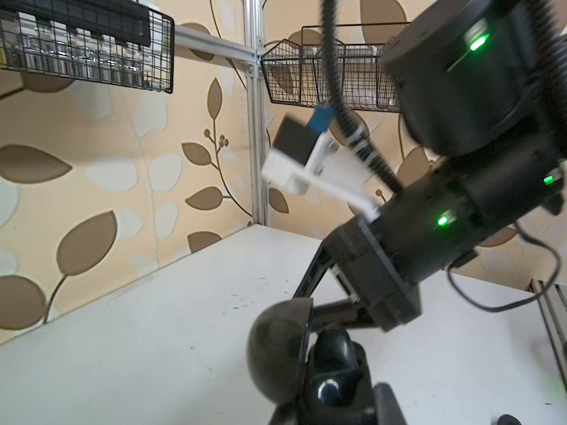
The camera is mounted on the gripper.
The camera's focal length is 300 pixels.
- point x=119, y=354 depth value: 435 millimetres
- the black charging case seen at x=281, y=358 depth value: 85 millimetres
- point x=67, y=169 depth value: 535 millimetres
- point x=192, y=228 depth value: 745 millimetres
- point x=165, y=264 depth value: 700 millimetres
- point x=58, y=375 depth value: 411 millimetres
